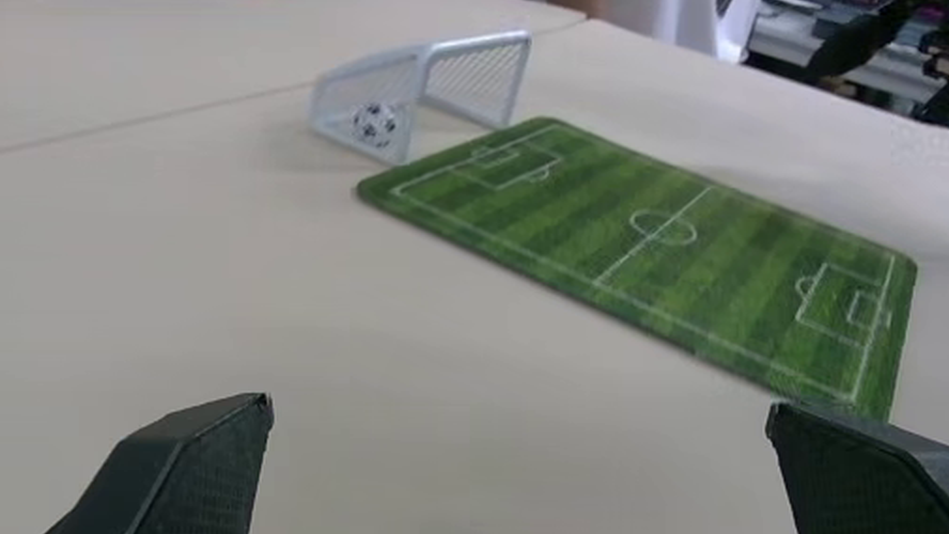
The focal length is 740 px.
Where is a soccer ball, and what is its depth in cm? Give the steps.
Pixel: (376, 123)
Opposite edges: (355, 114), (396, 134)
Size in the image = √((396 - 355)² + (134 - 114)²) = 46 px
Real size ≈ 2.3 cm
Depth = focal length · real size / size in the image = 740 · 2.3 / 46 = 37.0 cm
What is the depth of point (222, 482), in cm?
8.4
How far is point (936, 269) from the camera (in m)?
0.379
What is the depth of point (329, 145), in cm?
36.6
